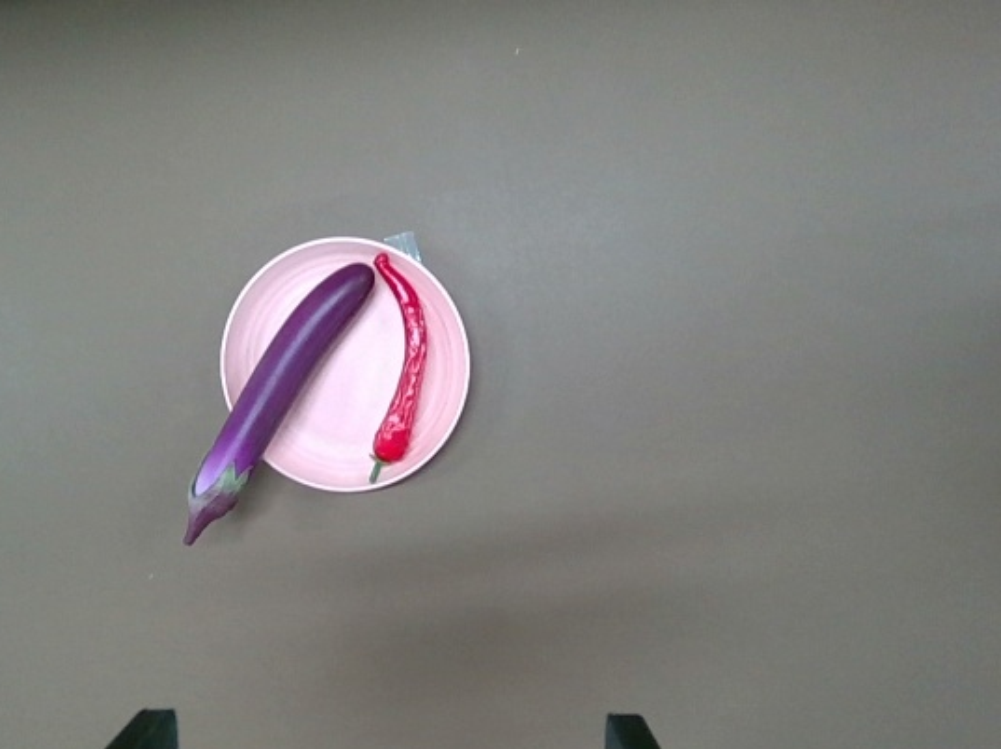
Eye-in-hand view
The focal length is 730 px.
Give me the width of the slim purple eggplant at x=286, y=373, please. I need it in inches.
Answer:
Roughly 1.4 inches.
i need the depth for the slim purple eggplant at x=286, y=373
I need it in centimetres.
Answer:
Around 54.7 centimetres.
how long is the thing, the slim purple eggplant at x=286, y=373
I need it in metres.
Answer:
Probably 0.232 metres.
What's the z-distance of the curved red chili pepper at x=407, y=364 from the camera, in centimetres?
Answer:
It's roughly 56.5 centimetres from the lens.
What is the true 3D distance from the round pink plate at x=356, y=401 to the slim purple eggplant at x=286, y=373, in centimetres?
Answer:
It comes to 6.4 centimetres.
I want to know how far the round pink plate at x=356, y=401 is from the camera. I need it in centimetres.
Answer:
Estimated at 58.4 centimetres.
